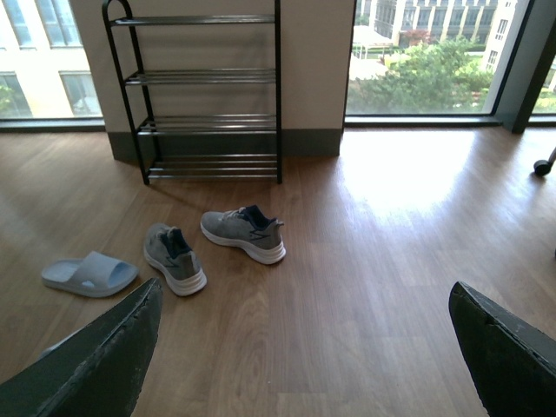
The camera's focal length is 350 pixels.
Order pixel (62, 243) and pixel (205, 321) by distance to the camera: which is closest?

Pixel (205, 321).

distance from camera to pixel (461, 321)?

Approx. 9.3 centimeters.

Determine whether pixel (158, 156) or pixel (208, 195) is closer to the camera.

Pixel (208, 195).

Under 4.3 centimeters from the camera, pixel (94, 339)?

No.

